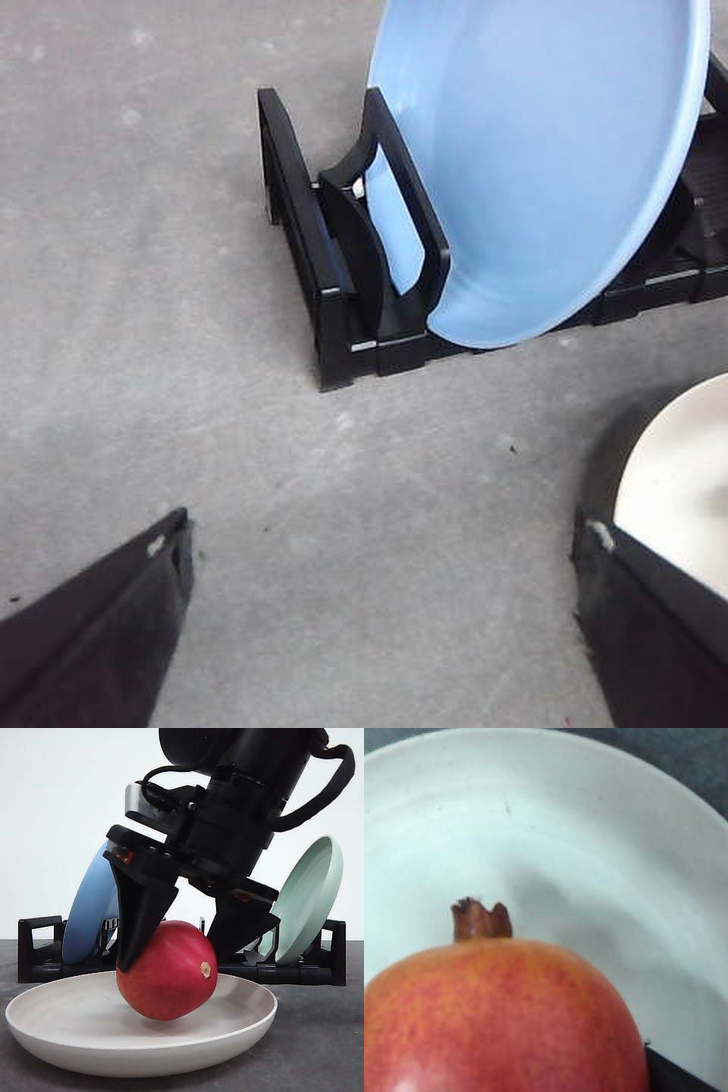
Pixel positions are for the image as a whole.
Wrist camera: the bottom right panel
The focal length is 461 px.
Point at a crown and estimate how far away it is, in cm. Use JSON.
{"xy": [481, 919], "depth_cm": 11.4}
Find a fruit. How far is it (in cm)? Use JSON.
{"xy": [492, 1070], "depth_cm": 8.3}
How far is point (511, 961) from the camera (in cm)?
9.8
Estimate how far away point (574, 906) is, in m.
0.160
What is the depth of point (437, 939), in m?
0.168
